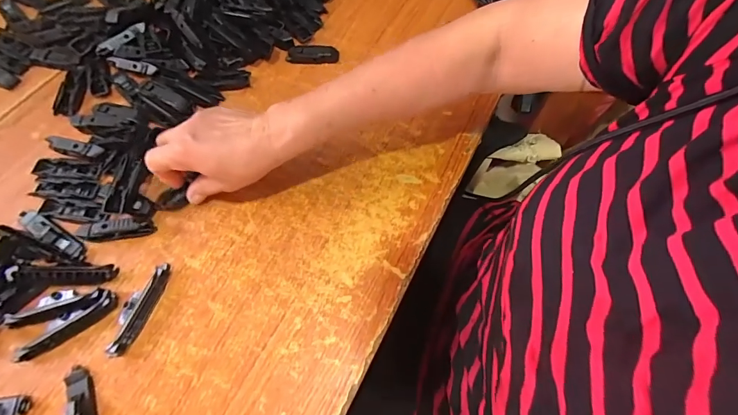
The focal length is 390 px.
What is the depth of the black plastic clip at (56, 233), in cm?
38.5
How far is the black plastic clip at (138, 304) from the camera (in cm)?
36.0
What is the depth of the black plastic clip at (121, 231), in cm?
38.9
